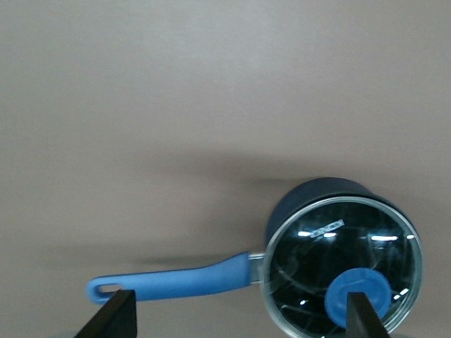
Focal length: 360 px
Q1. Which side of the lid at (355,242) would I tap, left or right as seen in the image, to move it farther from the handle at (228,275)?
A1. Left

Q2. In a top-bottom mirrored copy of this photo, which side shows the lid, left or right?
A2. Right

